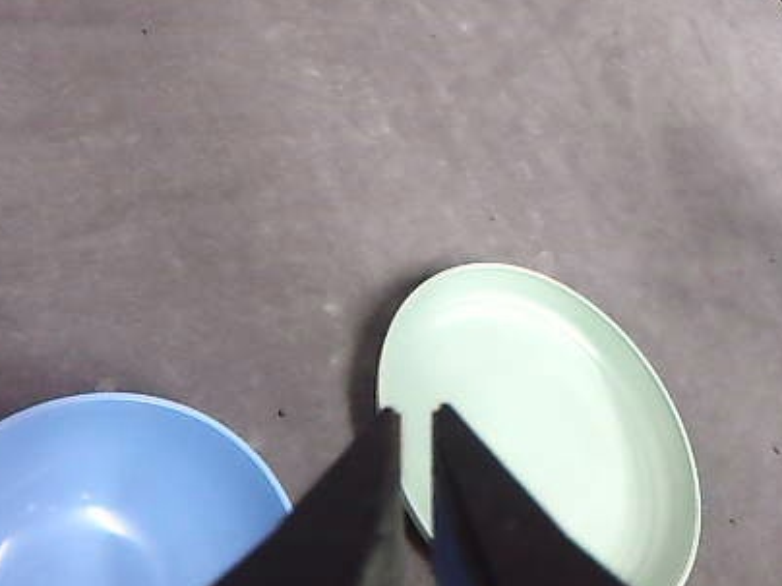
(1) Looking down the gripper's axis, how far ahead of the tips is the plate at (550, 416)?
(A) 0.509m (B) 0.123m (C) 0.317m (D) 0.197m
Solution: (C) 0.317m
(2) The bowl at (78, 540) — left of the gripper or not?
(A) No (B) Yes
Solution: (B) Yes
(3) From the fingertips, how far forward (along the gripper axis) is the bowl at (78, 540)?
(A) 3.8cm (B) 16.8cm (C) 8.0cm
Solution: (B) 16.8cm
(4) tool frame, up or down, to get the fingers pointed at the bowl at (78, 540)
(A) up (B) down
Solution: (B) down
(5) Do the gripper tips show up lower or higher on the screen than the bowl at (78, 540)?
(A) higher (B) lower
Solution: (A) higher
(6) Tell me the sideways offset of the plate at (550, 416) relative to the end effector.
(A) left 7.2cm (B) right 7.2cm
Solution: (B) right 7.2cm
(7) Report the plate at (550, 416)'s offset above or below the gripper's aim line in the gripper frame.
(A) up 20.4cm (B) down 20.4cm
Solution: (B) down 20.4cm
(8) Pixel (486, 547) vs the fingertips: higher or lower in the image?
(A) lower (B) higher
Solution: (A) lower
